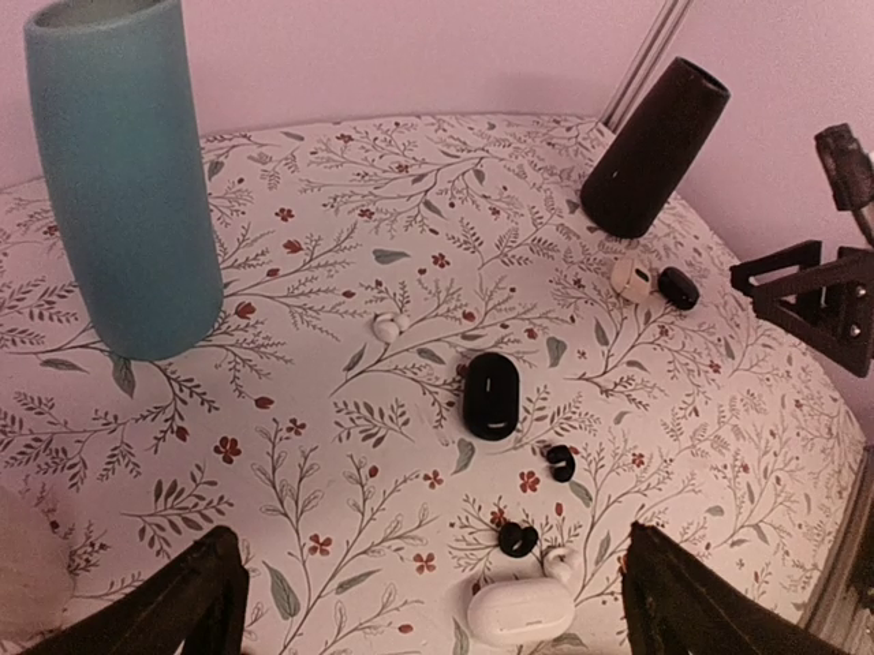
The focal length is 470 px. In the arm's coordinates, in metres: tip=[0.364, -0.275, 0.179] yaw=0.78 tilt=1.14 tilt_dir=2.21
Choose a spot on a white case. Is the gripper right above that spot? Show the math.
White case: at (519, 610)
Spot straight below the gripper: (341, 599)
Error right in the picture: about 0.097 m
Error up in the picture: about -0.006 m
Picture right, in the arm's axes = (cos(yaw), sin(yaw)) = (cos(0.78), sin(0.78)) = (0.711, 0.703)
Picture up, in the arm's axes = (-sin(yaw), cos(yaw)) = (-0.703, 0.711)
Move = error right * picture right + error up * picture up = 0.097 * (0.711, 0.703) + (-0.006) * (-0.703, 0.711) = (0.073, 0.064) m
New position = tip + move = (0.364, -0.275) + (0.073, 0.064) = (0.437, -0.211) m
Length of the move = sqrt(0.073^2 + 0.064^2) = 0.097 m
Lined up (within 0.02 m)? 0.097 >= 0.02, so no
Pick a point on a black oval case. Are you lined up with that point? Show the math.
Black oval case: at (490, 395)
Spot straight below the gripper: (341, 599)
Error right in the picture: about 0.086 m
Error up in the picture: about 0.135 m
Picture right, in the arm's axes = (cos(yaw), sin(yaw)) = (cos(0.78), sin(0.78)) = (0.711, 0.703)
Picture up, in the arm's axes = (-sin(yaw), cos(yaw)) = (-0.703, 0.711)
Move = error right * picture right + error up * picture up = 0.086 * (0.711, 0.703) + 0.135 * (-0.703, 0.711) = (-0.034, 0.156) m
New position = tip + move = (0.364, -0.275) + (-0.034, 0.156) = (0.330, -0.119) m
Length of the move = sqrt((-0.034)^2 + 0.156^2) = 0.160 m
Lined up (within 0.02 m)? 0.160 >= 0.02, so no
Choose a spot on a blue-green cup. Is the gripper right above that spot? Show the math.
Blue-green cup: at (123, 178)
Spot straight below the gripper: (341, 599)
Error right in the picture: about -0.135 m
Error up in the picture: about 0.136 m
Picture right, in the arm's axes = (cos(yaw), sin(yaw)) = (cos(0.78), sin(0.78)) = (0.711, 0.703)
Picture up, in the arm's axes = (-sin(yaw), cos(yaw)) = (-0.703, 0.711)
Move = error right * picture right + error up * picture up = -0.135 * (0.711, 0.703) + 0.136 * (-0.703, 0.711) = (-0.192, 0.002) m
New position = tip + move = (0.364, -0.275) + (-0.192, 0.002) = (0.172, -0.273) m
Length of the move = sqrt((-0.192)^2 + 0.002^2) = 0.192 m
Lined up (within 0.02 m)? 0.192 >= 0.02, so no
